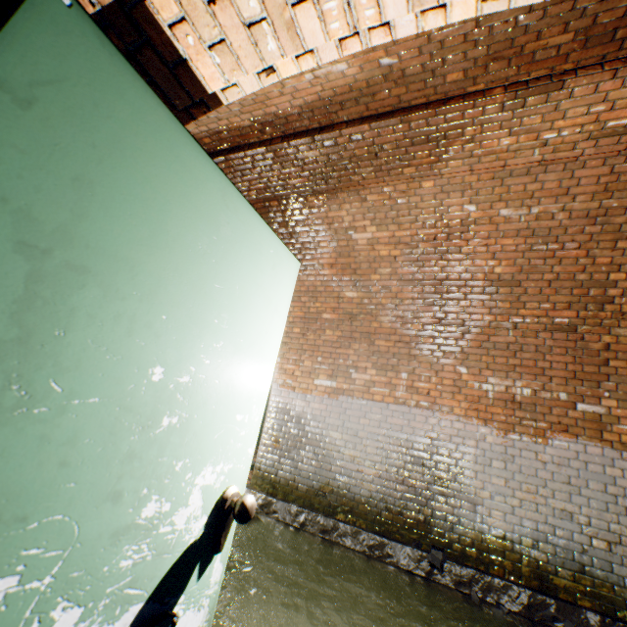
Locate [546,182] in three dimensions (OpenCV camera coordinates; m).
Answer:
(2.50, -1.40, 3.37)

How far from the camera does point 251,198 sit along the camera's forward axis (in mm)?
4605

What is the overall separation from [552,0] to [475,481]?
4.51 meters

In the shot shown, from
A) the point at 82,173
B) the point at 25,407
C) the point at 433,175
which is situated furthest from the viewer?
the point at 433,175

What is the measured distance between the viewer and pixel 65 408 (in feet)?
2.07

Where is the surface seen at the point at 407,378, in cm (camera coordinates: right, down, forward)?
(138, 96, 461)

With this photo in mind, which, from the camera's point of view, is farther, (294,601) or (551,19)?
(294,601)

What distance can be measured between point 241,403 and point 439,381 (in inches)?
155

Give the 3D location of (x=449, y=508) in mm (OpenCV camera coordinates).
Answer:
(1682, 2423, 3887)

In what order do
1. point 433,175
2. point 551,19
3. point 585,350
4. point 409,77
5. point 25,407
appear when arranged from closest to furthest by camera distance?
point 25,407 → point 551,19 → point 409,77 → point 433,175 → point 585,350

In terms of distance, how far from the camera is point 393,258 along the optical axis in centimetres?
459

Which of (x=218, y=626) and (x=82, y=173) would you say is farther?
(x=218, y=626)

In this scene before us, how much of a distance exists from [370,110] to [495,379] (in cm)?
358

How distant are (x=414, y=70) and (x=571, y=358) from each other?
370 cm

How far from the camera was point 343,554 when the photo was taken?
3.91 meters

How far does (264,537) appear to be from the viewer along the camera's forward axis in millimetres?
4148

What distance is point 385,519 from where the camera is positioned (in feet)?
13.5

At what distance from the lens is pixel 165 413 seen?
2.77ft

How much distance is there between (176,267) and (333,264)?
4285 mm

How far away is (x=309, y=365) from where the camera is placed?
17.4 feet

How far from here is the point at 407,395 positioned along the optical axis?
454 cm

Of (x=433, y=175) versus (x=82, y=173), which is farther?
(x=433, y=175)

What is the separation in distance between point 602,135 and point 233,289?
11.9 feet
